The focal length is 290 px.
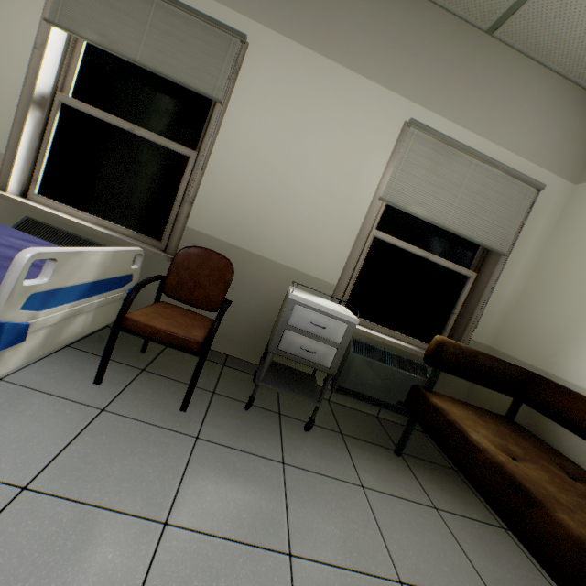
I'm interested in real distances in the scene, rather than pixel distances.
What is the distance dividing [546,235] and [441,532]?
2565mm

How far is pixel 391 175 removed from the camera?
2.40 metres

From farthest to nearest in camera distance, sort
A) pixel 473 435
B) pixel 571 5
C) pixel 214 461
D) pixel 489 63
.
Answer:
pixel 489 63 > pixel 571 5 > pixel 473 435 > pixel 214 461

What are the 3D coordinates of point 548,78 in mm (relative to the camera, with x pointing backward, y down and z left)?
(-2434, -1783, -2126)

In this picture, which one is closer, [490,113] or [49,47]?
[49,47]

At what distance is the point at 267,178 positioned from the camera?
2.36 meters

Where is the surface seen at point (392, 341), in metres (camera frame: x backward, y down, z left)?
(-2.56, 0.42, -0.87)

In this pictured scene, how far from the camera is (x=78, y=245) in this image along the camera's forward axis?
2232 millimetres

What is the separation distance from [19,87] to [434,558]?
390 cm

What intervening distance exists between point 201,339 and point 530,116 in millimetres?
3175

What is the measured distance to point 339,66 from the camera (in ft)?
7.48

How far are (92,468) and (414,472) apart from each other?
1.99m

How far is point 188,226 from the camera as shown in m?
2.37

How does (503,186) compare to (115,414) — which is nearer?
(115,414)

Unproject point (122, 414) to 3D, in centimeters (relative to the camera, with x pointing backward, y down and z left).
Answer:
(-154, 64, 90)

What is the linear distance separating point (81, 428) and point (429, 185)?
2827mm

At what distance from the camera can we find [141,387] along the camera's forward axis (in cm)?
181

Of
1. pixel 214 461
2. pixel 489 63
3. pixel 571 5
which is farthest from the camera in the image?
pixel 489 63

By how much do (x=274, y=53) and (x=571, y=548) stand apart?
10.4ft

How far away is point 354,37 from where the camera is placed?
2260 mm

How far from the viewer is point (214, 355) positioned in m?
2.53

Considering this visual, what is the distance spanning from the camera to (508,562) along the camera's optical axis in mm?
1583
